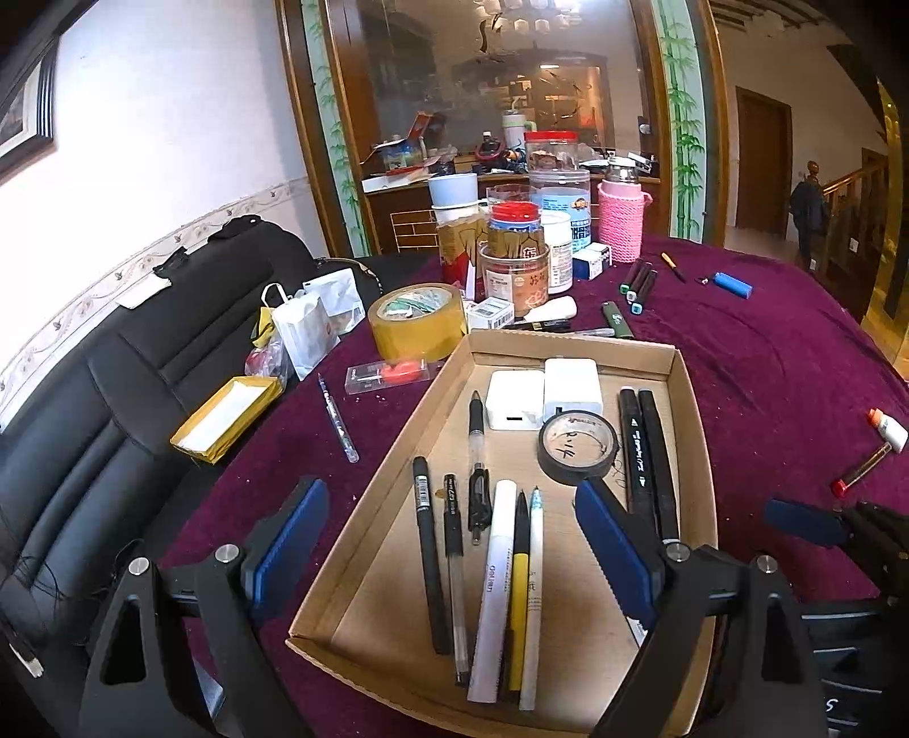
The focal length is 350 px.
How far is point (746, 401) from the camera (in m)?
0.254
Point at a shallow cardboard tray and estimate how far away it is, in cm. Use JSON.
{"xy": [567, 346], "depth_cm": 31.0}
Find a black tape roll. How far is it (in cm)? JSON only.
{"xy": [577, 448], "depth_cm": 25.1}
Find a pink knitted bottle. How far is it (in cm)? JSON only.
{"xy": [618, 221], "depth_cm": 48.7}
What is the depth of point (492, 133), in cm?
118.2
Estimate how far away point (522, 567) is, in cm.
18.0
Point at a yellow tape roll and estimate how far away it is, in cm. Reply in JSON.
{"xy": [418, 322], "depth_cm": 35.5}
